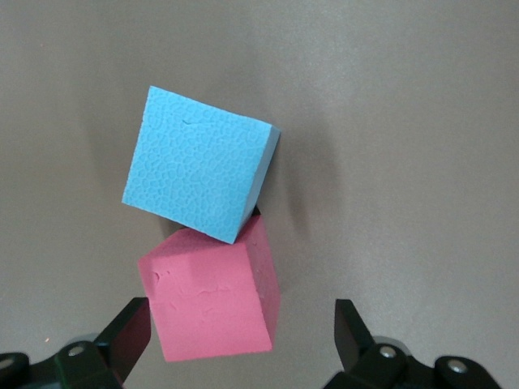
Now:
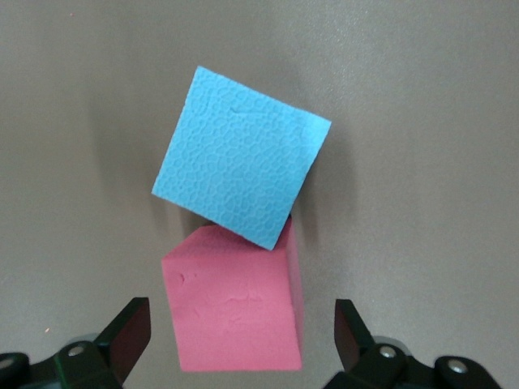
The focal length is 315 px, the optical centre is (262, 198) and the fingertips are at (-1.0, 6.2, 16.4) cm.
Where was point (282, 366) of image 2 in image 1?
[254, 349]
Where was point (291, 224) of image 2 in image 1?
[259, 218]
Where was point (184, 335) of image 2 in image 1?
[164, 328]
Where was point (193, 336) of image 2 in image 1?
[172, 328]
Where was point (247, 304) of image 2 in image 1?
[217, 295]
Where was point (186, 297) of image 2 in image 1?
[162, 293]
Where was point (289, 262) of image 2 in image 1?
[254, 253]
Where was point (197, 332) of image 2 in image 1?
[175, 324]
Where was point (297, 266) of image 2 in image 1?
[266, 256]
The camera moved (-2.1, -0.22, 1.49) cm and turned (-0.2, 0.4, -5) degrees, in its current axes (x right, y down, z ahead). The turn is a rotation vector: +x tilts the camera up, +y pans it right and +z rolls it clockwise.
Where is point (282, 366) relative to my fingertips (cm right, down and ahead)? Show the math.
In image 1: (254, 349)
Lens distortion: small
Corrected for the turn = (254, 349) rotated by (0.2, -0.4, 5) degrees = (239, 346)
Parallax in x = 239 − 282 = -43 px
Pixels from centre = 239 − 262 = -23 px
Depth = (focal length × move right − pixels from centre × move ahead) / parallax = (315 × (-2.1) − (-23) × 1.49) / (-43) = (-661.5 − (-34.27)) / (-43) = -627.23 / (-43) = 14.6 cm
Right of the camera = (x − centre x) × depth / focal length = (282 − 262) × 14.6 / 315 = 0.9 cm
Down from the camera = (y − centre y) × depth / focal length = (366 − 198) × 14.6 / 315 = 7.8 cm
Offset = (right, down, depth) − fingertips = (0.9, 7.8, 14.6) − (-1.0, 6.2, 16.4) = (1.9, 1.6, -1.8) cm
Is that point where the fingertips would close? maybe
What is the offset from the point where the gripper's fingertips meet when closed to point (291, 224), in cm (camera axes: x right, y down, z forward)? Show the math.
In image 1: (259, 218)
Lens distortion: small
Corrected for the turn = (259, 218) rotated by (0.2, -0.4, 5) degrees = (255, 216)
Parallax in x = 255 − 291 = -36 px
Pixels from centre = 255 − 262 = -7 px
Depth = (focal length × move right − pixels from centre × move ahead) / parallax = (315 × (-2.1) − (-7) × 1.49) / (-36) = (-661.5 − (-10.43)) / (-36) = -651.07 / (-36) = 18.1 cm
Right of the camera = (x − centre x) × depth / focal length = (291 − 262) × 18.1 / 315 = 1.7 cm
Down from the camera = (y − centre y) × depth / focal length = (224 − 198) × 18.1 / 315 = 1.5 cm
Offset = (right, down, depth) − fingertips = (1.7, 1.5, 18.1) − (-1.0, 6.2, 16.4) = (2.7, -4.7, 1.7) cm
Is that point where the fingertips would close? no
